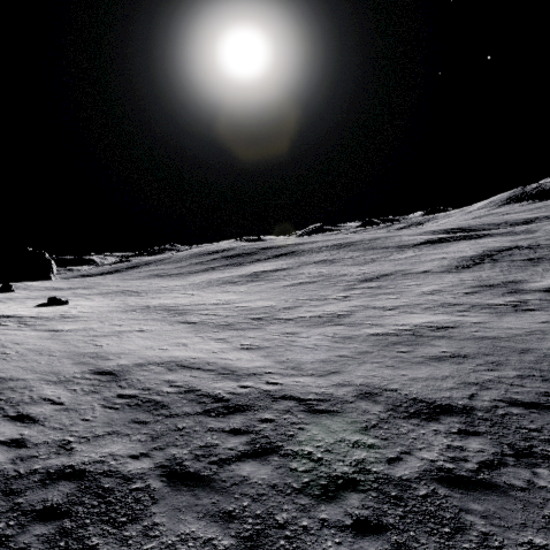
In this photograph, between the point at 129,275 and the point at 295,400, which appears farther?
the point at 129,275

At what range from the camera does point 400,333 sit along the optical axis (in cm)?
1693

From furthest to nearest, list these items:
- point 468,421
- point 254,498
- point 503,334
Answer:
1. point 503,334
2. point 468,421
3. point 254,498

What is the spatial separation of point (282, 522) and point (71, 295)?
45.5m

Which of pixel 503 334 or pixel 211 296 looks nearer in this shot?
pixel 503 334

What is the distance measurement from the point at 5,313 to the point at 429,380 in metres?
27.9

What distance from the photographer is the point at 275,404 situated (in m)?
11.0

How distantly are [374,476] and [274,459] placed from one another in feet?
7.40

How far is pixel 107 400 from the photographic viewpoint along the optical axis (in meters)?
11.4

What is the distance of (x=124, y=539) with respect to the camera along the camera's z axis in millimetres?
6492

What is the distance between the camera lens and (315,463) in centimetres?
814

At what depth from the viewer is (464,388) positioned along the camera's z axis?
436 inches

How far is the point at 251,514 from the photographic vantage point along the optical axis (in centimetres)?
688

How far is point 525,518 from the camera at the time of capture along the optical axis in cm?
632

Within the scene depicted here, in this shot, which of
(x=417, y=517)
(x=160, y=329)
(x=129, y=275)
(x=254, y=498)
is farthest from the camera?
(x=129, y=275)

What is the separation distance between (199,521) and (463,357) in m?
10.9

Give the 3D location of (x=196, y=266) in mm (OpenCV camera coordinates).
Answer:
(-16507, -1653, 79223)

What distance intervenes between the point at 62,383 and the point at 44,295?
3841 centimetres

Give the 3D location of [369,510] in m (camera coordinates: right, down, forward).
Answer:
(1.80, 4.46, 6.76)

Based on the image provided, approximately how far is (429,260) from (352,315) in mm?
23234

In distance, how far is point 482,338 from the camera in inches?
592

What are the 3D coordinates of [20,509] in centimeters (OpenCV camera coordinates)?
(-483, 447, 719)

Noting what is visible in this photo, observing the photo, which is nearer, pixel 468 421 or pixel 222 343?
pixel 468 421
